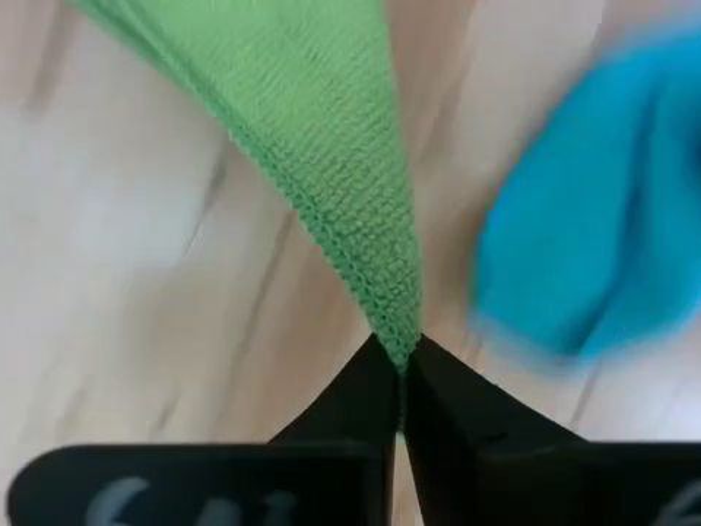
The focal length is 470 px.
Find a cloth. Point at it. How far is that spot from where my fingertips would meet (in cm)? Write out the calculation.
Where the fingertips would meet: at (392, 350), depth ≈ 11.0 cm
Cloth: at (652, 212), depth ≈ 15.1 cm
Ahead = object depth − fingertip depth = 15.1 − 11.0 = 4.1 cm
Right of the fingertips ≈ 8.8 cm
Down from the fingertips ≈ -3.7 cm
Straight-line distance = √(ahead² + right² + down²) = √(4.1² + 8.8² + (-3.7)²) = 10.4 cm
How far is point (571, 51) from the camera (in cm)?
16.2
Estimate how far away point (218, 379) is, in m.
0.150
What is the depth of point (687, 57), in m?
0.145
